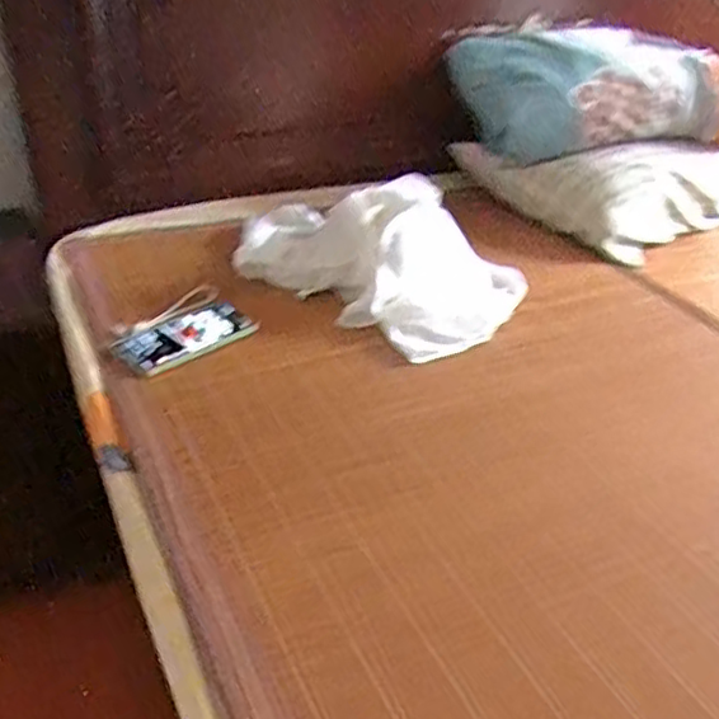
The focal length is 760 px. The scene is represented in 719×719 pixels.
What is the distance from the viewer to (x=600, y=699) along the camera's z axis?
1.788 feet

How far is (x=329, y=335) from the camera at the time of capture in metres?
0.935

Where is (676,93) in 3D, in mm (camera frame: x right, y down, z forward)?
(505, -424, 1214)

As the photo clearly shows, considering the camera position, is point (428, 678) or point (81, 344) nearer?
point (428, 678)

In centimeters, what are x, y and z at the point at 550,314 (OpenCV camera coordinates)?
(25.0, -5.9, 99.8)

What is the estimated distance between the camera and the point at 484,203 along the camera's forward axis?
1257 mm

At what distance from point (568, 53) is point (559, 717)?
98.3 cm

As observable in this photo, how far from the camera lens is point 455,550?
65.6 cm

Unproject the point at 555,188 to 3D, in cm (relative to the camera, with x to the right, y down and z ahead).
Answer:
(30.6, -26.7, 119.0)

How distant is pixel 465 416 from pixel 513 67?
2.158 feet

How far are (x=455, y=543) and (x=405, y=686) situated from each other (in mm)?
146

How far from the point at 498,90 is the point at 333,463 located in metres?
0.751

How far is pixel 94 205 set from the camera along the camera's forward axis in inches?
46.95

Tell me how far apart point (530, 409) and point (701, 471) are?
177 millimetres

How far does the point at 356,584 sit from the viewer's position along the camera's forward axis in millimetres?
614

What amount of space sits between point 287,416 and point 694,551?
15.86 inches

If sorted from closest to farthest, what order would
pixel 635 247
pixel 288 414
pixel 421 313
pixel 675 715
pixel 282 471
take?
pixel 675 715 → pixel 282 471 → pixel 288 414 → pixel 421 313 → pixel 635 247

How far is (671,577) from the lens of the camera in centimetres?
63.6

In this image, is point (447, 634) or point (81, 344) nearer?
point (447, 634)

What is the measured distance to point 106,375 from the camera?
843mm

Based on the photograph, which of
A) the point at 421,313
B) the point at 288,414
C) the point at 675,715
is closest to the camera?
the point at 675,715

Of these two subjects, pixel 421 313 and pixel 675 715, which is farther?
pixel 421 313

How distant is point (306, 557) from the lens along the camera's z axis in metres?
0.633
